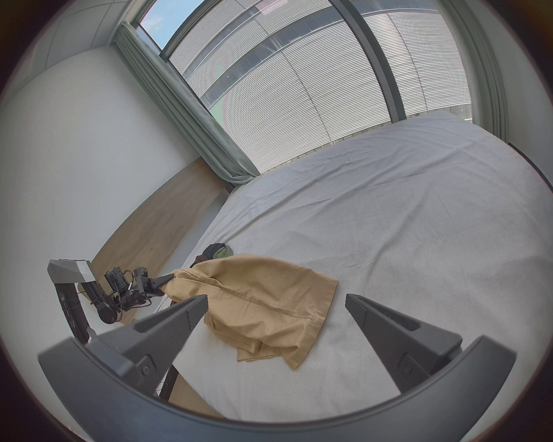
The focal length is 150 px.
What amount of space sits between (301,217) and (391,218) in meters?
0.320

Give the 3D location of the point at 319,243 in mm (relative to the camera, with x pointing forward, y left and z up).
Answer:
(444, -132, -67)

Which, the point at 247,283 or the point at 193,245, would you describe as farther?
the point at 193,245

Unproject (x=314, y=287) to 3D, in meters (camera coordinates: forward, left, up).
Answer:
(0.323, -0.089, -0.153)

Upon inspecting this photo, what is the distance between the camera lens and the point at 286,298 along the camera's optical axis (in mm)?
330

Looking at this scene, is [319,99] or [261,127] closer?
[319,99]

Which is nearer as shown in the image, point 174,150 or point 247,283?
point 247,283

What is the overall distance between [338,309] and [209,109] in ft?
5.306

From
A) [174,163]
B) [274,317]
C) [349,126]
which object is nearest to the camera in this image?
[274,317]

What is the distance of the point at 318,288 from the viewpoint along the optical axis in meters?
0.318

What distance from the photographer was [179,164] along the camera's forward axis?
3.744 ft

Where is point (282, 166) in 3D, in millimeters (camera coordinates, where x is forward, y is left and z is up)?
(1223, -53, 467)

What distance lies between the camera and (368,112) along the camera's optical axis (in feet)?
2.824

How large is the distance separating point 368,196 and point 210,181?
1315 millimetres

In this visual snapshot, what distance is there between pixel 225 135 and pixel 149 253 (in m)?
1.123

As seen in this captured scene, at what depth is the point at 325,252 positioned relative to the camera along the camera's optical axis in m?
0.409

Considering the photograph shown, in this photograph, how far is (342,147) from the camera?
867 mm

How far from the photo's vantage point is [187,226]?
1056 mm

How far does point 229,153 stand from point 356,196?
1.158 meters

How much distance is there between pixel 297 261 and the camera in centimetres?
44.1

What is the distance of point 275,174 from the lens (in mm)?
1158

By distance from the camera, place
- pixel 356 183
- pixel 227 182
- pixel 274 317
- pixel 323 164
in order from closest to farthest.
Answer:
pixel 274 317 → pixel 356 183 → pixel 323 164 → pixel 227 182

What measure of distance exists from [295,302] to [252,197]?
0.846 meters
